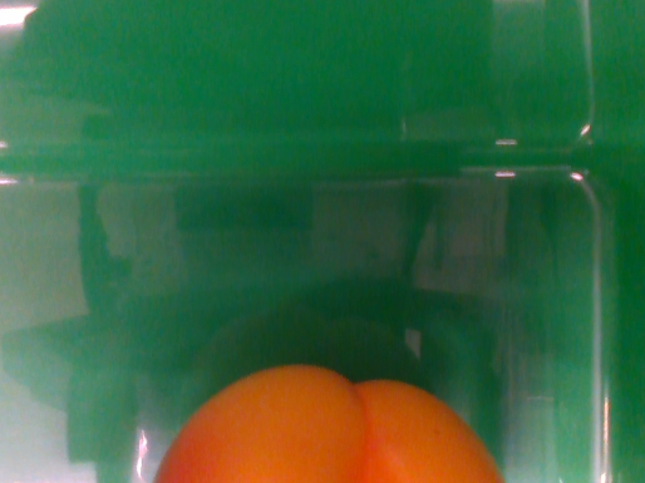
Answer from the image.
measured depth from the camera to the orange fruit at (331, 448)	12.0 cm
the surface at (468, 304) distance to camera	16.1 cm
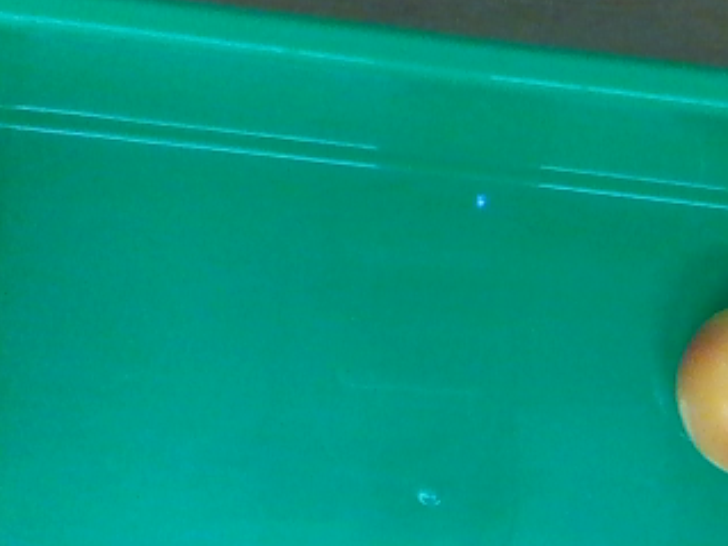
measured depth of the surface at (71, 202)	50.0 cm
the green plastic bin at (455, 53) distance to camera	36.8 cm
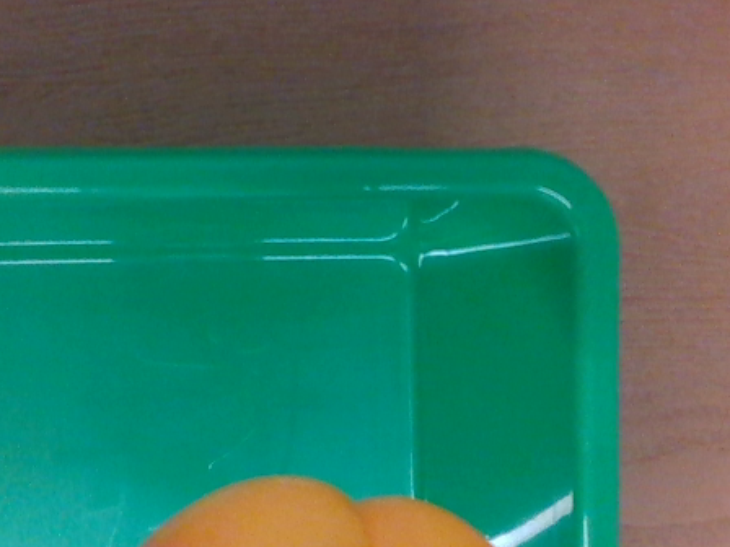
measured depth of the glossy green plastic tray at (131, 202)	24.7 cm
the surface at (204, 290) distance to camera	36.9 cm
